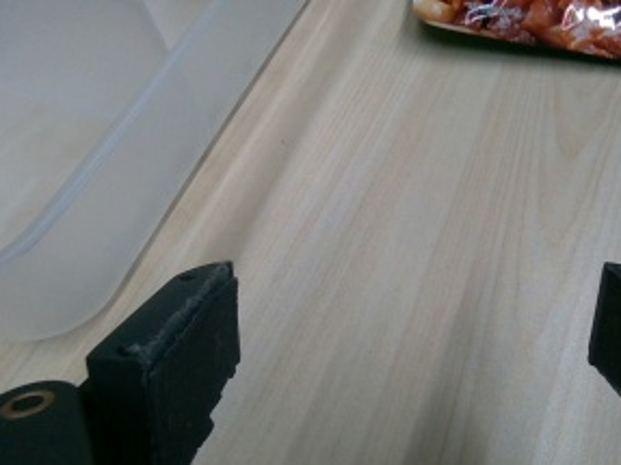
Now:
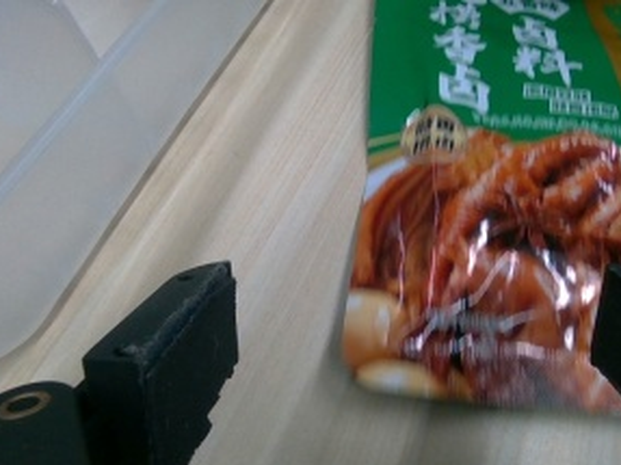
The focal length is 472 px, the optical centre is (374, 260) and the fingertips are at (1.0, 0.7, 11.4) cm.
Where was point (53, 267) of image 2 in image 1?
[123, 243]
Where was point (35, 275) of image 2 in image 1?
[108, 250]
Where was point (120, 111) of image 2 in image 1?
[184, 98]
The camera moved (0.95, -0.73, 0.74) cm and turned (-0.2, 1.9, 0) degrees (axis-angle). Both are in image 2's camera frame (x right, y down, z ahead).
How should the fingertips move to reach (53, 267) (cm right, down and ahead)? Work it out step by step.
Match in image 1: (123, 243)
Lens distortion: small
With the camera's turn undone = (123, 243) rotated by (0.2, -1.9, 0) degrees = (103, 241)
Parallax in x = 103 − 53 = 50 px
Pixels from centre = 103 − 374 = -271 px
Depth = (focal length × move right − pixels from centre × move ahead) ÷ parallax = (472 × 0.95 − (-271) × 0.74) ÷ 50 = (448.4 − (-200.54)) ÷ 50 = 648.94 ÷ 50 = 13.0 cm
Right of the camera ≈ -9.0 cm
Down from the camera ≈ 0.2 cm
Offset = (right, down, depth) − fingertips = (-9.0, 0.2, 13.0) − (1.0, 0.7, 11.4) = (-10.0, -0.5, 1.6) cm
Between the fingers? no
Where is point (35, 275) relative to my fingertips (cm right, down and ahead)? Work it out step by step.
Match in image 1: (108, 250)
Lens distortion: small
With the camera's turn undone = (108, 250) rotated by (0.2, -1.9, 0) degrees = (87, 248)
Parallax in x = 87 − 35 = 52 px
Pixels from centre = 87 − 374 = -287 px
Depth = (focal length × move right − pixels from centre × move ahead) ÷ parallax = (472 × 0.95 − (-287) × 0.74) ÷ 52 = (448.4 − (-212.38)) ÷ 52 = 660.78 ÷ 52 = 12.7 cm
Right of the camera = (x − centre x) × depth ÷ focal length = (35 − 374) × 12.7 ÷ 472 = -9.1 cm
Down from the camera = (y − centre y) × depth ÷ focal length = (275 − 260) × 12.7 ÷ 472 = 0.4 cm
Offset = (right, down, depth) − fingertips = (-9.1, 0.4, 12.7) − (1.0, 0.7, 11.4) = (-10.1, -0.3, 1.3) cm
Between the fingers? no
